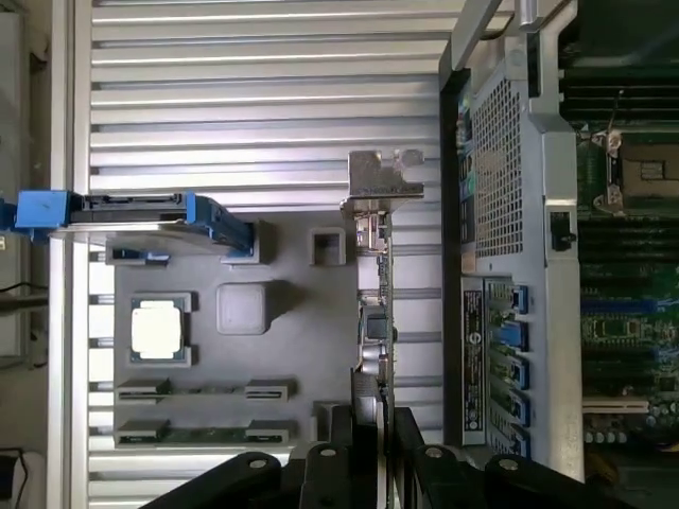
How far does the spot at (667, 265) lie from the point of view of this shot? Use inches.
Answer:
13.9 in
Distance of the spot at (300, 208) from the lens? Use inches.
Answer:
15.1 in
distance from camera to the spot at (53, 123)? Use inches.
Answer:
15.2 in
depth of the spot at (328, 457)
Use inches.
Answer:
3.7 in
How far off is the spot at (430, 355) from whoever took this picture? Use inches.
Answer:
14.7 in
